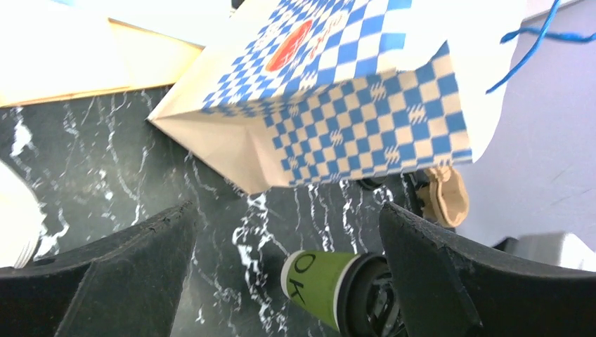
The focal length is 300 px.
### Estimate how far from the lens pixel column 516, row 157 is.
A. 25 inches
B. 42 inches
C. 73 inches
D. 14 inches
A

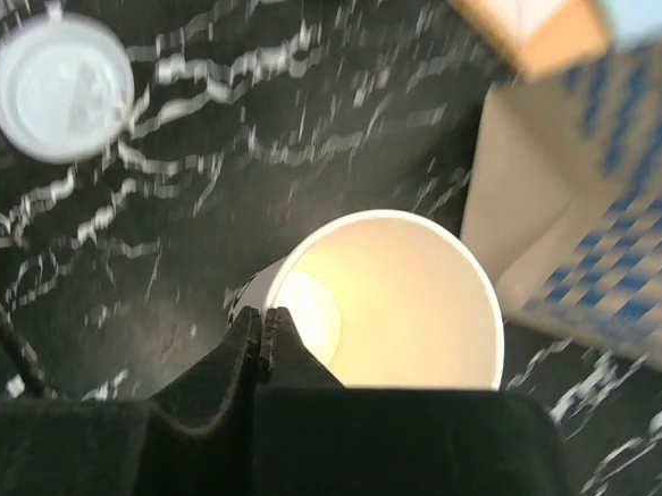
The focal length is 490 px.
### Estimate how far from the lens pixel column 281, row 65 is.
A. 42 inches
B. 24 inches
C. 75 inches
D. 13 inches
D

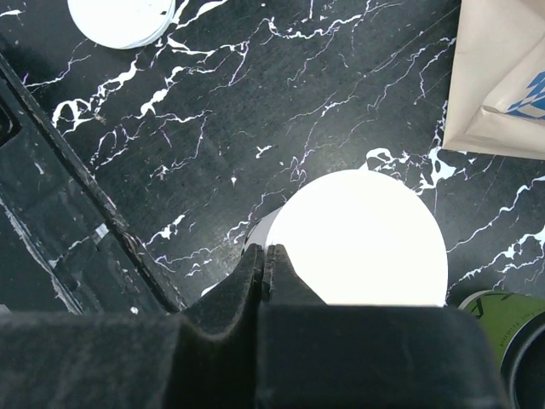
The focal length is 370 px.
### Estimate how far from the lens pixel column 490, row 131 is.
A. 3 inches
B. 5 inches
C. 10 inches
D. 18 inches
C

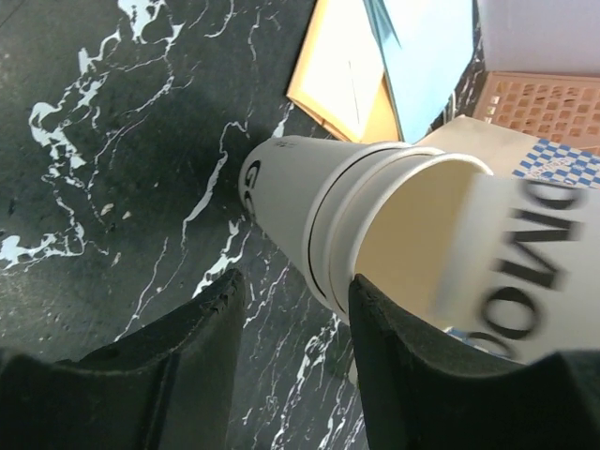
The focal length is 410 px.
### Estimate how far from the lens pixel column 181, row 94 is.
A. 4 inches
B. 8 inches
C. 16 inches
D. 32 inches
B

